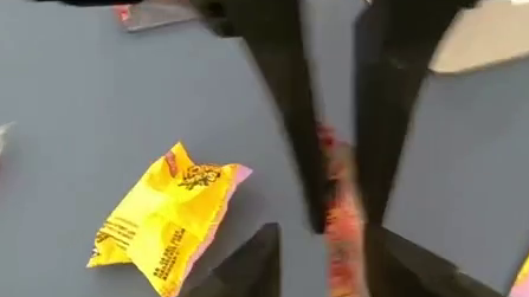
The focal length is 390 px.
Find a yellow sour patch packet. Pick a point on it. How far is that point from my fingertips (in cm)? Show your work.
Where the fingertips would meet: pixel (322, 248), depth ≈ 11.0 cm
Yellow sour patch packet: pixel (156, 234), depth ≈ 17.4 cm
Forward = object depth − fingertip depth = 17.4 − 11.0 = 6.4 cm
Right of the fingertips ≈ -6.9 cm
Down from the fingertips ≈ 0.5 cm
Total distance = √(forward² + right² + down²) = √(6.4² + (-6.9)² + 0.5²) = 9.4 cm
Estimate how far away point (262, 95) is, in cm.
25.8
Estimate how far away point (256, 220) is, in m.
0.21
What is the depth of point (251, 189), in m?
0.22
